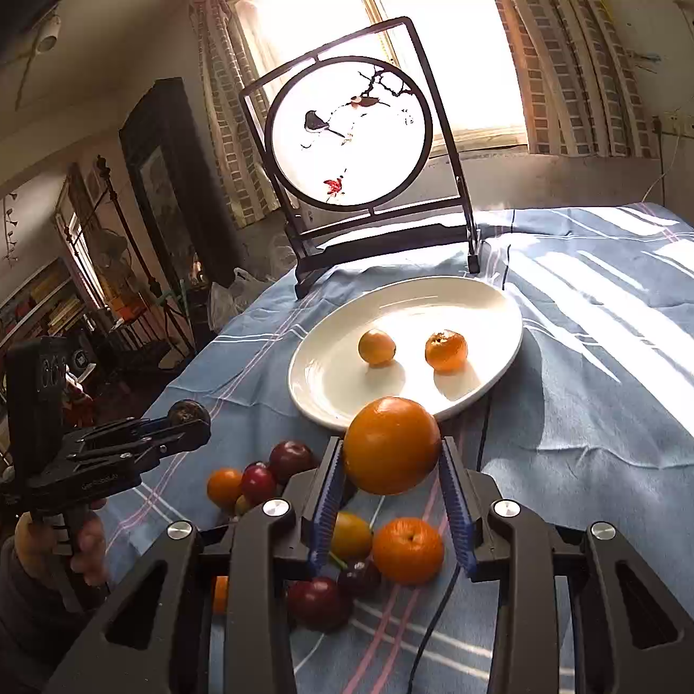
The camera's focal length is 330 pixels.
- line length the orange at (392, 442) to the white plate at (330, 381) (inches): 10.2
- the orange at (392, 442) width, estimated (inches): 1.4
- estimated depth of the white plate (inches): 14.2
